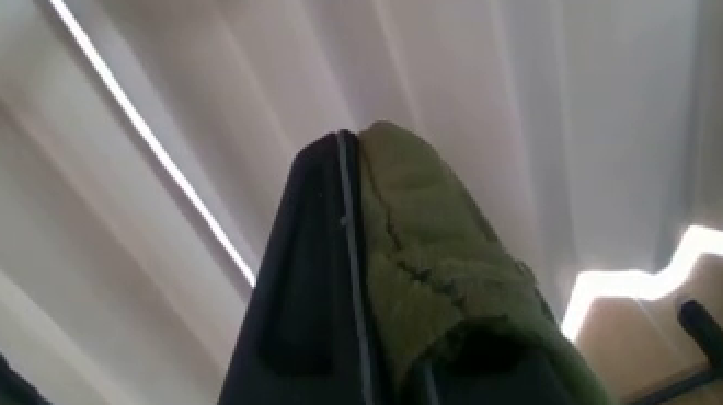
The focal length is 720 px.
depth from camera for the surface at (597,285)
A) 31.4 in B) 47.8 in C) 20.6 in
B)

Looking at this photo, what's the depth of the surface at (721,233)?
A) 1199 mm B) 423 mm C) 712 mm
A)

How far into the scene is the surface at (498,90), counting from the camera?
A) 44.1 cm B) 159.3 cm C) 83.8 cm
C)

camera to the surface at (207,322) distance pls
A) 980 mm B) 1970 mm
A)

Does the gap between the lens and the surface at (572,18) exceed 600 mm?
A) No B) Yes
B)

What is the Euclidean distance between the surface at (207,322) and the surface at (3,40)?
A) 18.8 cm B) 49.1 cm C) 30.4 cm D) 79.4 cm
B)

